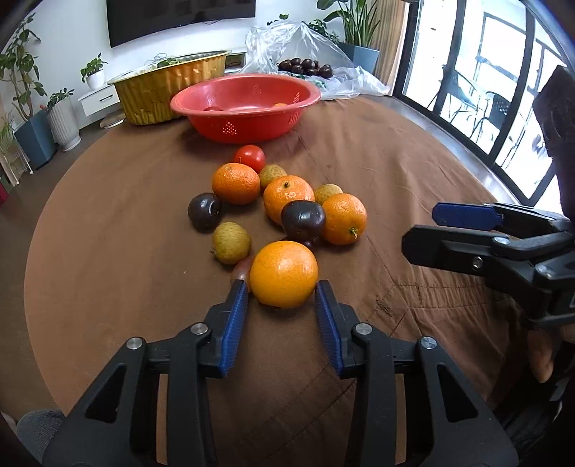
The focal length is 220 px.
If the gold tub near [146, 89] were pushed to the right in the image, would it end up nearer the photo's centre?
yes
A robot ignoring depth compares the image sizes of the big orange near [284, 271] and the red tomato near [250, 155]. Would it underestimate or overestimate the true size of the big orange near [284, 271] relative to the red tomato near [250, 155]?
overestimate
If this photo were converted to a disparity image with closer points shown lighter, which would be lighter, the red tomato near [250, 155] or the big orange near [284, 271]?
the big orange
